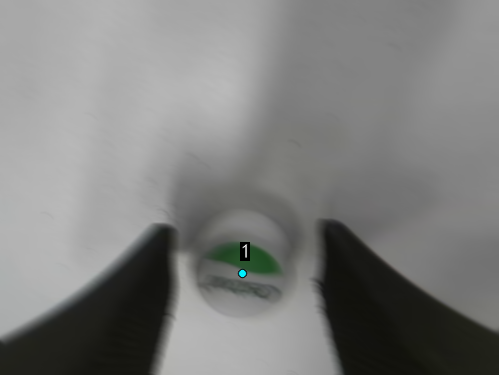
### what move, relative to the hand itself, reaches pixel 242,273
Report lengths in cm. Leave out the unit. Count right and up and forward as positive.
-0.2, -0.2, -0.8

